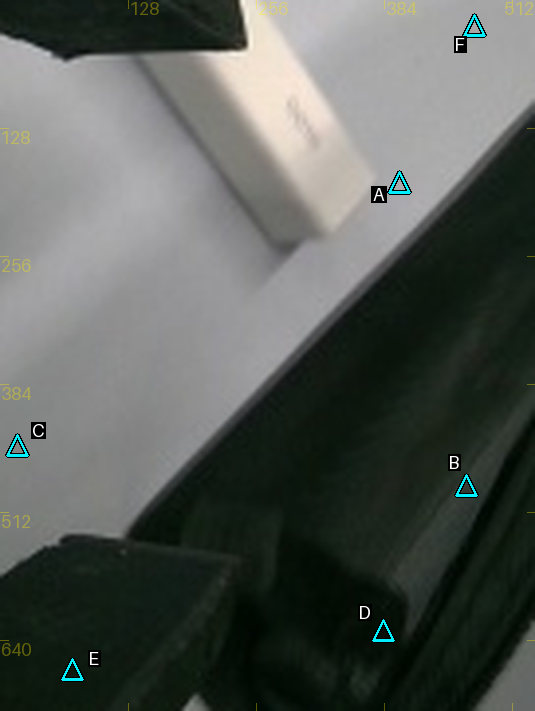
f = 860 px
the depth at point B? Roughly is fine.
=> 13 centimeters.
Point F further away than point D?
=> Yep.
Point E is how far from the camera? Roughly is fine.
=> 8 centimeters.
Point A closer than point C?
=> Nope.
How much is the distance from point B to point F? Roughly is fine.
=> 14 centimeters.
